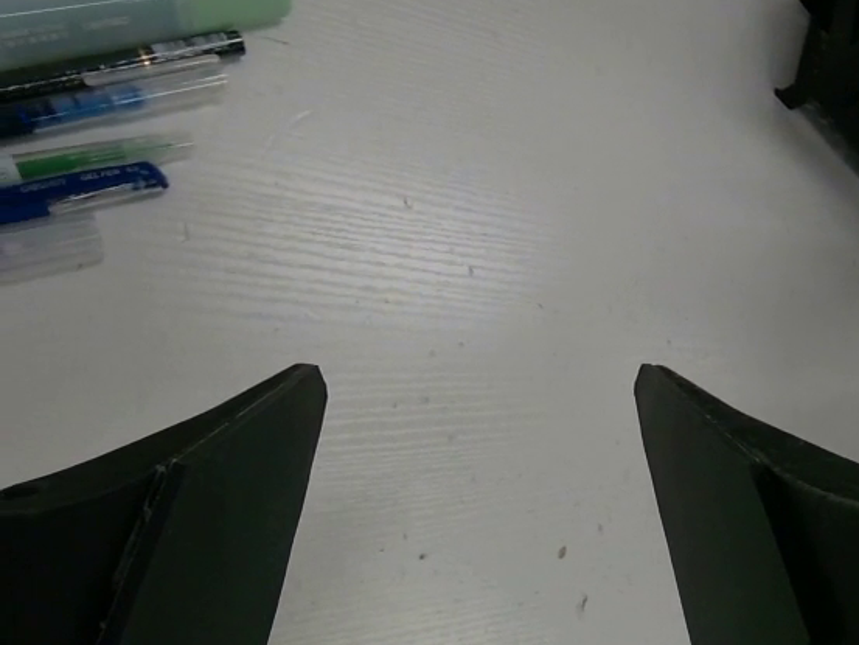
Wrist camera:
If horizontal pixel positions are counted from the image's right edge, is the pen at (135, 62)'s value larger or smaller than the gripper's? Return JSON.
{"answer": "larger"}
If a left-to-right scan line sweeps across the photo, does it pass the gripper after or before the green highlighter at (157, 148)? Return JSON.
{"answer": "after"}
